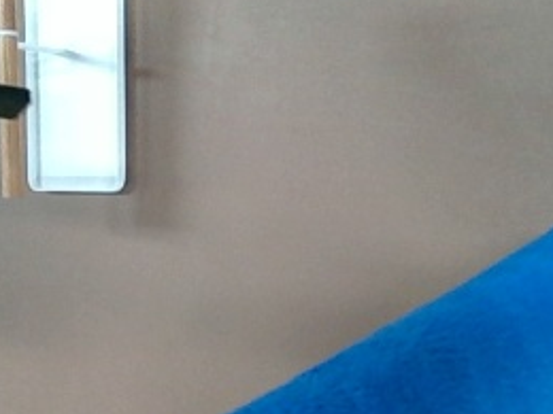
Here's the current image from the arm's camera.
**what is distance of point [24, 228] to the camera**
745 mm.

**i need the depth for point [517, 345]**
202 mm.

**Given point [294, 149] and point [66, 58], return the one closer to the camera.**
Point [294, 149].

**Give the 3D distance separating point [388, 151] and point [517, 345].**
370 mm.

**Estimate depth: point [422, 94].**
553 mm.

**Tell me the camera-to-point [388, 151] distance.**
565 mm.

